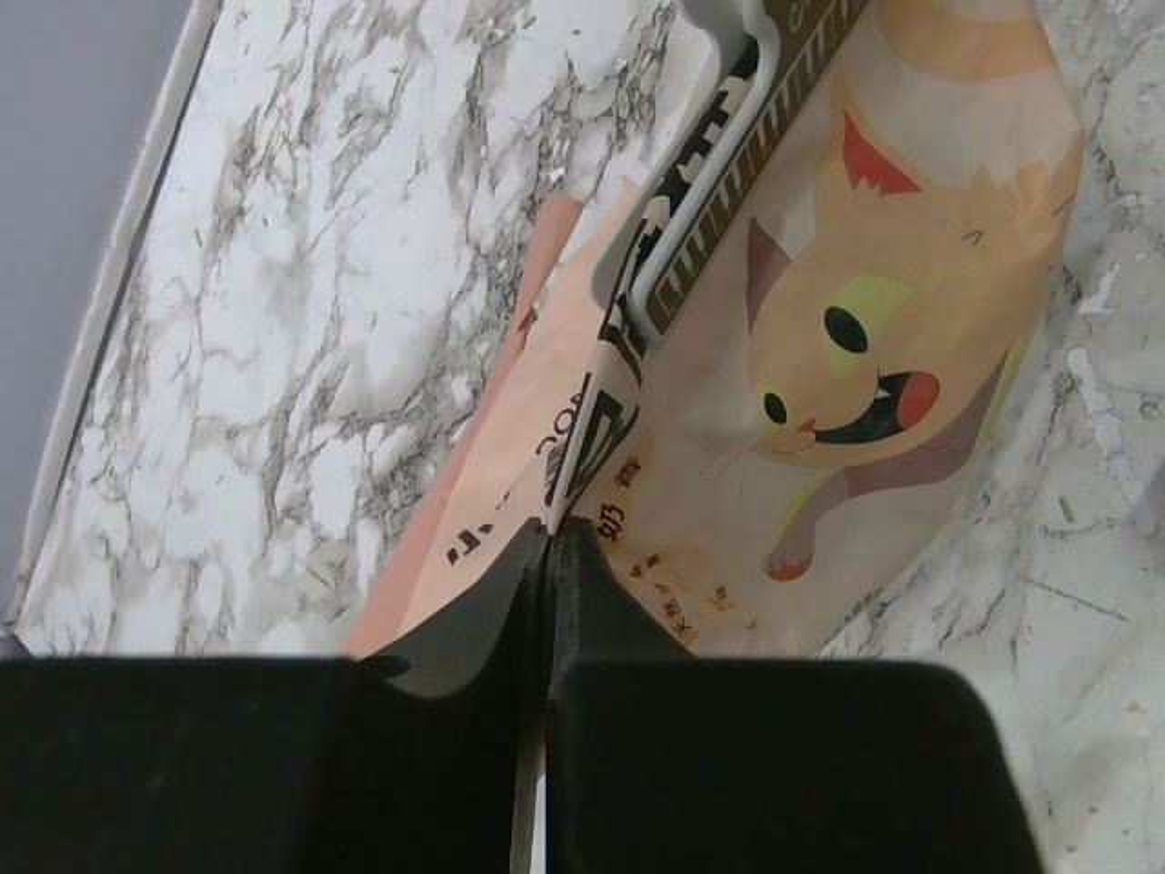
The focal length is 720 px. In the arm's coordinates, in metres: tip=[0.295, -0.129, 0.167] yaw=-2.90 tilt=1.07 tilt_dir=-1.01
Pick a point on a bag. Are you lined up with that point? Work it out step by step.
Bag: at (810, 301)
Going straight down, the gripper lands at: (756, 529)
Offset right in the image ~ 0.047 m
Offset up in the image ~ 0.053 m
Image right, in the arm's axes = (cos(yaw), sin(yaw)) = (cos(-2.90), sin(-2.90)) = (-0.971, -0.239)
Image up, in the arm's axes = (-sin(yaw), cos(yaw)) = (0.239, -0.971)
Move = offset right * image right + offset up * image up = 0.047 * (-0.971, -0.239) + 0.053 * (0.239, -0.971) = (-0.033, -0.063) m
Goal = tip + move = (0.295, -0.129) + (-0.033, -0.063) = (0.262, -0.192) m
Length of the move = sqrt((-0.033)**2 + (-0.063)**2) = 0.071 m
Lined up (within 0.02 m)? 0.071 >= 0.02, so no
